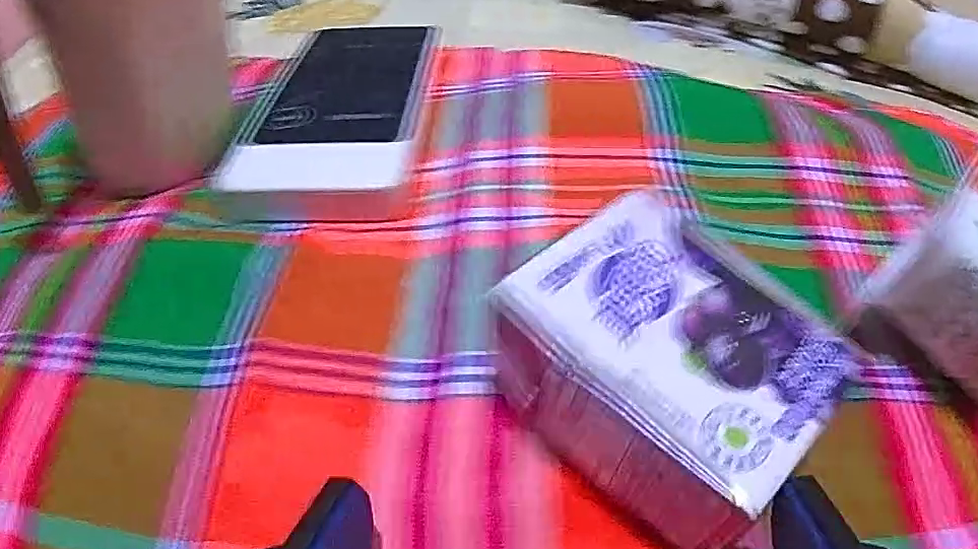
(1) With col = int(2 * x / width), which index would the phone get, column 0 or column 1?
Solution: column 0
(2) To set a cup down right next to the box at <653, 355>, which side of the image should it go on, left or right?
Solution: right
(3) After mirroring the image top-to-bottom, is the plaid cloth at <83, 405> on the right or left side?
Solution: left
